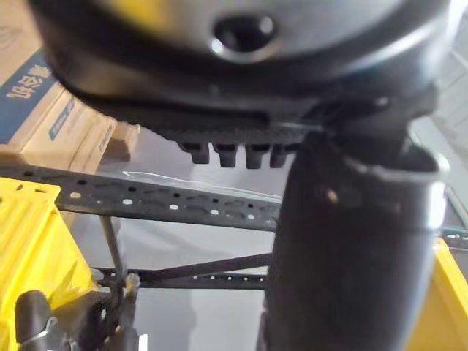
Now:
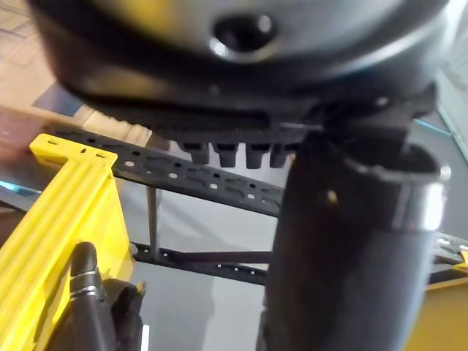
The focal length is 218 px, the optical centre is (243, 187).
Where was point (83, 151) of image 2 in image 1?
[19, 187]
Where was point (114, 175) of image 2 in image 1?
[59, 209]
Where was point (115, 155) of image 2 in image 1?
[58, 187]
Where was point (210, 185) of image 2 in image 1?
[170, 206]
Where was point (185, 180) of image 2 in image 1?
[141, 205]
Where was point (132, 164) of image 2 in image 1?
[79, 195]
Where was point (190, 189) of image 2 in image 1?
[148, 213]
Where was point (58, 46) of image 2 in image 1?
on the gripper
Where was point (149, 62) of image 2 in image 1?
on the gripper
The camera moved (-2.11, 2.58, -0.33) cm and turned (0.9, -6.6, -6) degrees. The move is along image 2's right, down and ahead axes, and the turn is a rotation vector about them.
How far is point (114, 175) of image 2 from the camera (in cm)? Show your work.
In image 1: (59, 209)
Lens distortion: small
Corrected for the turn = (59, 209) rotated by (-0.9, 6.6, 6) degrees = (97, 194)
Parallax in y = 194 - 175 = 19 px
Pixels from centre = 194 - 187 = 7 px
Depth = (focal length * move down - pixels from centre * move ahead) / parallax = (218 * 2.58 - 7 * (-0.33)) / 19 = (562.44 - (-2.31)) / 19 = 564.75 / 19 = 29.7 cm
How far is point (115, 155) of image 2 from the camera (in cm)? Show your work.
In image 1: (58, 187)
Lens distortion: small
Corrected for the turn = (58, 187) rotated by (-0.9, 6.6, 6) degrees = (98, 174)
Parallax in y = 174 - 155 = 19 px
Pixels from centre = 174 - 187 = -13 px
Depth = (focal length * move down - pixels from centre * move ahead) / parallax = (218 * 2.58 - (-13) * (-0.33)) / 19 = (562.44 - 4.29) / 19 = 558.15 / 19 = 29.4 cm
